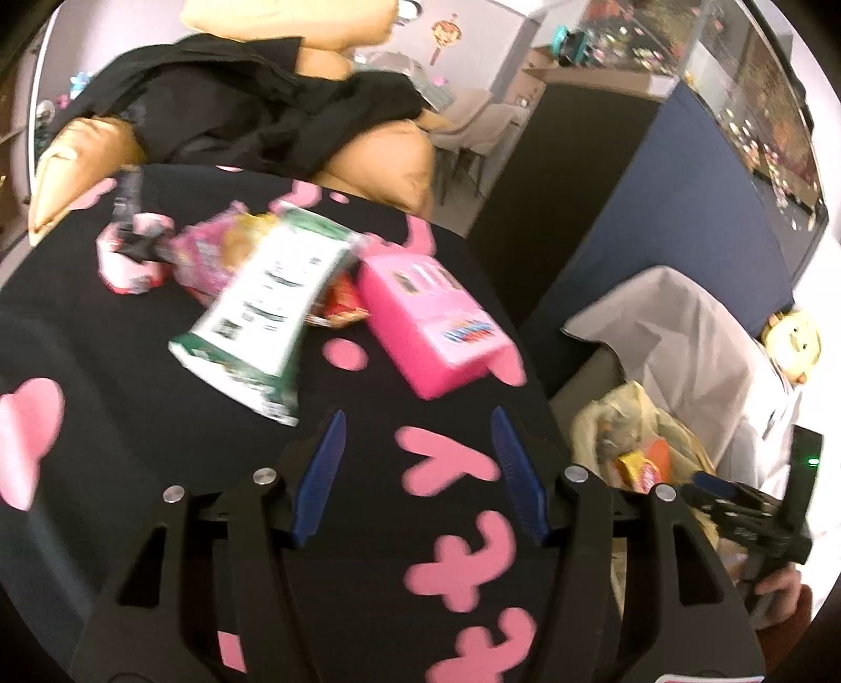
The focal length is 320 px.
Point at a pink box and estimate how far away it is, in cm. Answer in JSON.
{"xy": [439, 338], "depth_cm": 21.1}
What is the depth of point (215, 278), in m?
0.192
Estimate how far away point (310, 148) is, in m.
0.439
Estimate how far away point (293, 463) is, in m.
0.085
